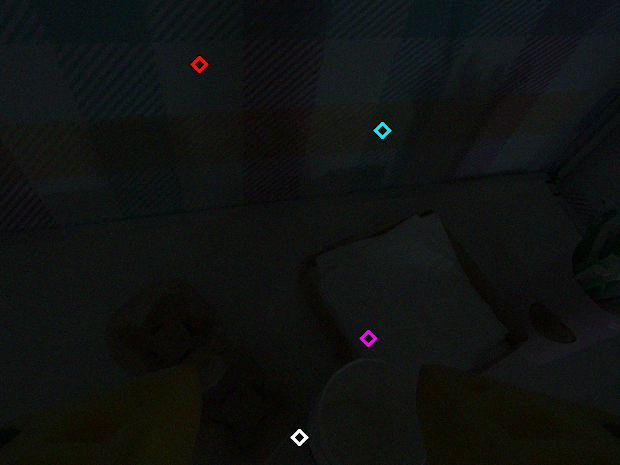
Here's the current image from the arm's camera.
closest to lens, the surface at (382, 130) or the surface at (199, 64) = the surface at (199, 64)
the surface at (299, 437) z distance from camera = 43.7 cm
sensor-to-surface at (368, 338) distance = 47.6 cm
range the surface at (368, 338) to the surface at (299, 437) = 13.6 cm
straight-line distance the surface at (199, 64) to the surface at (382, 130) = 26.8 cm
